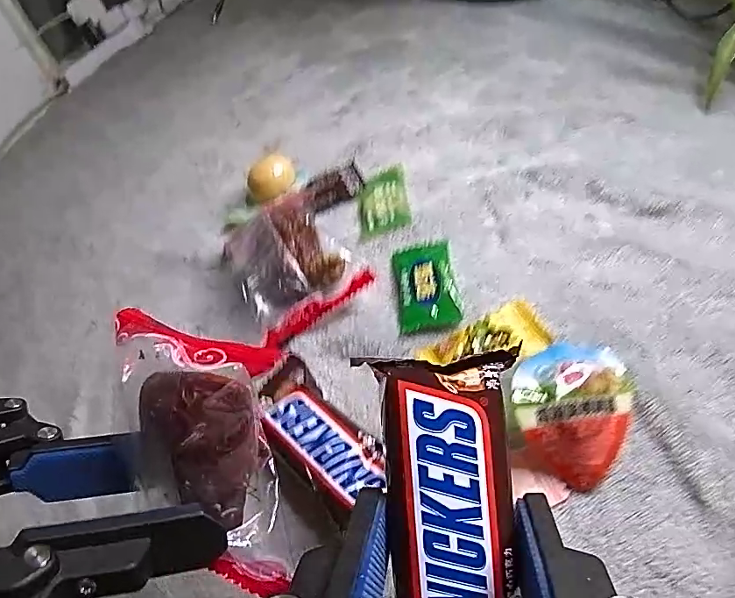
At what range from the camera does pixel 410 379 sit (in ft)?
0.39

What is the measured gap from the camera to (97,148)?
1.491ft

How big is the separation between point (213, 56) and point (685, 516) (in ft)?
1.74

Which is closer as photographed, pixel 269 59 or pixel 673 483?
pixel 673 483

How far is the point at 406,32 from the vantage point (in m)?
0.38

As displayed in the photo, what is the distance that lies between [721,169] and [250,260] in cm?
23.3

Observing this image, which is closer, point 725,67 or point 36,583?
point 36,583

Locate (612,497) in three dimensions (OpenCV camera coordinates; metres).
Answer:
(0.080, 0.064, 0.155)

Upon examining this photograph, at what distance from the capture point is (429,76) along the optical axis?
33.2 cm

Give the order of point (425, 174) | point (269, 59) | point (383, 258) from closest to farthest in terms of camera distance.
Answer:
point (383, 258), point (425, 174), point (269, 59)

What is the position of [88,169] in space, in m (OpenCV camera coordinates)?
(-0.253, -0.122, 0.434)

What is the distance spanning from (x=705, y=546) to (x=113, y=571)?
0.564ft

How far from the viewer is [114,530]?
0.369 feet

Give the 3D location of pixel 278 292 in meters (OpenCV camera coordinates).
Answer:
(-0.039, -0.003, 0.236)

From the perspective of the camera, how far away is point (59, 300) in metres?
0.33

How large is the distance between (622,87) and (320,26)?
280 millimetres

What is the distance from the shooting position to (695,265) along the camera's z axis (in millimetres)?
194

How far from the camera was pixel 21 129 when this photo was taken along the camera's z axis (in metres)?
0.62

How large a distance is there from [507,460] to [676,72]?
28.5 cm

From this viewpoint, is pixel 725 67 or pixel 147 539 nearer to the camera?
pixel 147 539

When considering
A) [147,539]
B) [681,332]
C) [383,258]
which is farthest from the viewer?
[383,258]

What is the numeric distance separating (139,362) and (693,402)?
0.18m

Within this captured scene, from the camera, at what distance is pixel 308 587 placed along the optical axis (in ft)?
0.28
